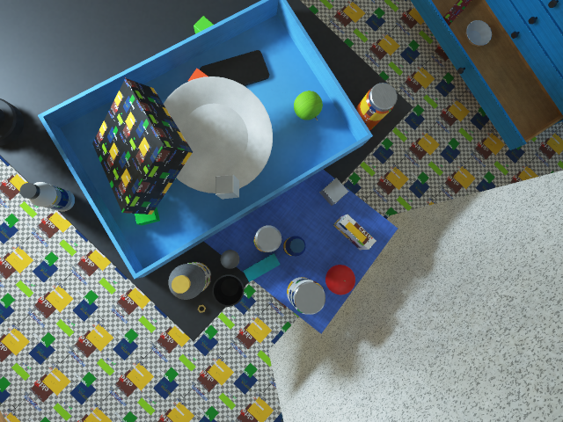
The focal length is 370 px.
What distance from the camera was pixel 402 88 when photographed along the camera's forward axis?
1.758 metres

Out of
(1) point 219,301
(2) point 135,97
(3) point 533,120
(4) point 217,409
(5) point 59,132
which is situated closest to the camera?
(2) point 135,97

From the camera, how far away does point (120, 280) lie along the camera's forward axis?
1548 millimetres

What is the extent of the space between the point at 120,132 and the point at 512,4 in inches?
64.52

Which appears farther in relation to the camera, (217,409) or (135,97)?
(217,409)

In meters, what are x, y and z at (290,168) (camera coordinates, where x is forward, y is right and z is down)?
(0.893, 0.022, -0.102)

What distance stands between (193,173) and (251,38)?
0.379 m

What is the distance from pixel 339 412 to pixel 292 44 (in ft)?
2.752

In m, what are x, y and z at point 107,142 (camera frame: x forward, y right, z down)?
(0.769, -0.358, -0.140)

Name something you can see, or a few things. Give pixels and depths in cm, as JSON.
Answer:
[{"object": "box", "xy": [354, 232], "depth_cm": 82.0}, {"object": "jar", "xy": [376, 104], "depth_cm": 77.9}, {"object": "block", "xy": [261, 267], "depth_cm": 84.0}]

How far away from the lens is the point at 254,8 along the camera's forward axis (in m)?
0.856

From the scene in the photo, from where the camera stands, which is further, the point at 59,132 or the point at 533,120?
the point at 533,120

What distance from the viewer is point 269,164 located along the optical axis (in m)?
0.889

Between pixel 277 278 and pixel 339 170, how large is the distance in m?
0.298

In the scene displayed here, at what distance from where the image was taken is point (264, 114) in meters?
0.829

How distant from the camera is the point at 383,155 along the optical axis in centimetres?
171.3

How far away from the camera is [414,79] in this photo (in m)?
1.769

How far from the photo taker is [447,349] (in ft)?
2.023
